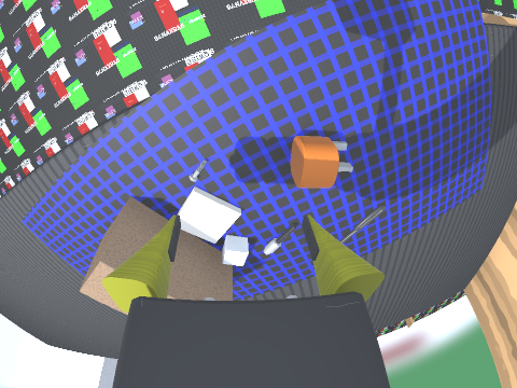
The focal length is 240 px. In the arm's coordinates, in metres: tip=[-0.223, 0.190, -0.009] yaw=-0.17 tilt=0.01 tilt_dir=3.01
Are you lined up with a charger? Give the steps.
Charger: pixel (317, 161)
Going straight down, the gripper lands at: (239, 162)
Gap right in the image ≈ 0.056 m
Gap up in the image ≈ 0.025 m
Image right, in the arm's axes = (cos(yaw), sin(yaw)) = (cos(-0.17), sin(-0.17)) = (0.986, -0.169)
Image up, in the arm's axes = (-sin(yaw), cos(yaw)) = (0.169, 0.986)
Move = gap right × image right + gap up × image up = 0.056 × (0.986, -0.169) + 0.025 × (0.169, 0.986) = (0.059, 0.015) m
Target = tip + move = (-0.223, 0.190) + (0.059, 0.015) = (-0.164, 0.205) m
Distance to move = √(0.059² + 0.015²) = 0.061 m
Lined up (within 0.02 m)? 0.061 ≥ 0.02, so no
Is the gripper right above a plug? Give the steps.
Plug: pixel (277, 240)
Going straight down, the gripper lands at: (239, 162)
Gap right in the image ≈ 0.046 m
Gap up in the image ≈ -0.095 m
Image right, in the arm's axes = (cos(yaw), sin(yaw)) = (cos(-0.17), sin(-0.17)) = (0.986, -0.169)
Image up, in the arm's axes = (-sin(yaw), cos(yaw)) = (0.169, 0.986)
Move = gap right × image right + gap up × image up = 0.046 × (0.986, -0.169) + (-0.095) × (0.169, 0.986) = (0.029, -0.101) m
Target = tip + move = (-0.223, 0.190) + (0.029, -0.101) = (-0.194, 0.089) m
Distance to move = √(0.029² + (-0.101)²) = 0.105 m
Lined up (within 0.02 m)? 0.105 ≥ 0.02, so no
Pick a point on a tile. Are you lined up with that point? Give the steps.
Tile: pixel (207, 216)
Going straight down, the gripper lands at: (239, 162)
Gap right in the image ≈ -0.031 m
Gap up in the image ≈ -0.057 m
Image right, in the arm's axes = (cos(yaw), sin(yaw)) = (cos(-0.17), sin(-0.17)) = (0.986, -0.169)
Image up, in the arm's axes = (-sin(yaw), cos(yaw)) = (0.169, 0.986)
Move = gap right × image right + gap up × image up = -0.031 × (0.986, -0.169) + (-0.057) × (0.169, 0.986) = (-0.040, -0.051) m
Target = tip + move = (-0.223, 0.190) + (-0.040, -0.051) = (-0.263, 0.139) m
Distance to move = √((-0.040)² + (-0.051)²) = 0.065 m
Lined up (within 0.02 m)? 0.065 ≥ 0.02, so no
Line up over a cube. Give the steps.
Cube: pixel (235, 250)
Going straight down, the gripper lands at: (239, 162)
Gap right in the image ≈ -0.001 m
Gap up in the image ≈ -0.094 m
Image right, in the arm's axes = (cos(yaw), sin(yaw)) = (cos(-0.17), sin(-0.17)) = (0.986, -0.169)
Image up, in the arm's axes = (-sin(yaw), cos(yaw)) = (0.169, 0.986)
Move = gap right × image right + gap up × image up = -0.001 × (0.986, -0.169) + (-0.094) × (0.169, 0.986) = (-0.017, -0.093) m
Target = tip + move = (-0.223, 0.190) + (-0.017, -0.093) = (-0.240, 0.097) m
Distance to move = √((-0.017)² + (-0.093)²) = 0.095 m
Lined up to begin with (within 0.02 m)? 0.095 ≥ 0.02, so no
